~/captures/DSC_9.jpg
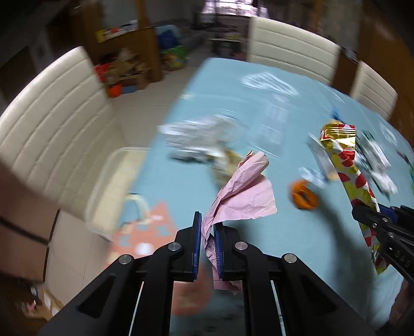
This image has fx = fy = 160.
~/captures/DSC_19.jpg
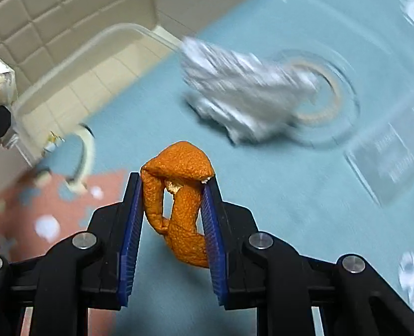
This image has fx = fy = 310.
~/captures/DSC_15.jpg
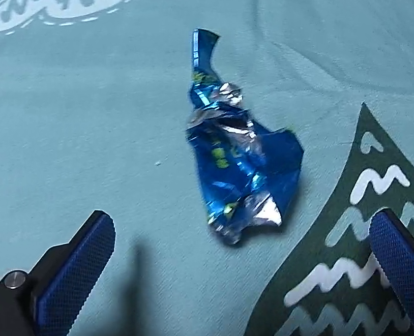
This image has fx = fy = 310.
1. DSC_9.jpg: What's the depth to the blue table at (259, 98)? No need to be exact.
0.32 m
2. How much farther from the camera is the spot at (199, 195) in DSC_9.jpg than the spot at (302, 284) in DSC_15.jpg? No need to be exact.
0.07 m
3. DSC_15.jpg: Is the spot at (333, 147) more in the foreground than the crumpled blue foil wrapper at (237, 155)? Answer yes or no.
No
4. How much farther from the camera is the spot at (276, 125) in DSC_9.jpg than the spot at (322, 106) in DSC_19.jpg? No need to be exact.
0.05 m
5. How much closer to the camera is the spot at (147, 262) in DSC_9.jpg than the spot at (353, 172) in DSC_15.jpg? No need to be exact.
0.08 m
